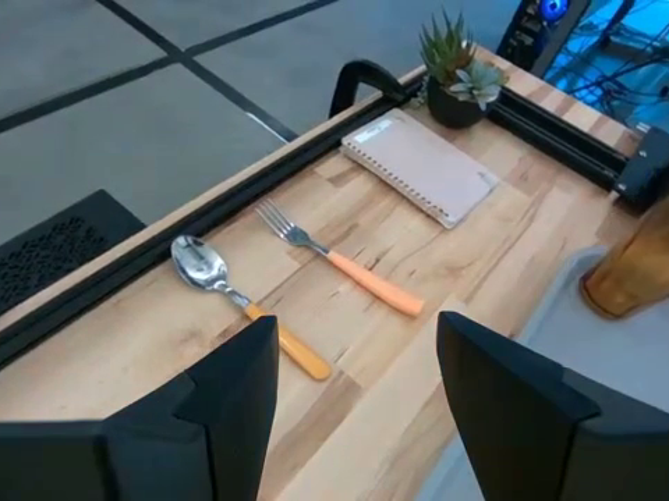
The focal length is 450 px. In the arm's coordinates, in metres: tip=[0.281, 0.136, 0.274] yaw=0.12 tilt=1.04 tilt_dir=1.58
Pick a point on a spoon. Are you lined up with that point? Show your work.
Spoon: at (201, 266)
Going straight down, the gripper lands: below the picture
Gap right in the picture ≈ -0.074 m
Gap up in the picture ≈ 0.212 m
Picture right, in the arm's axes = (cos(yaw), sin(yaw)) = (cos(0.12), sin(0.12)) = (0.993, 0.120)
Picture up, in the arm's axes = (-sin(yaw), cos(yaw)) = (-0.120, 0.993)
Move = gap right × picture right + gap up × picture up = -0.074 × (0.993, 0.120) + 0.212 × (-0.120, 0.993) = (-0.099, 0.202) m
Target = tip + move = (0.281, 0.136) + (-0.099, 0.202) = (0.182, 0.338) m
Distance to move = √((-0.099)² + 0.202²) = 0.225 m
Lined up (within 0.02 m)? 0.225 ≥ 0.02, so no
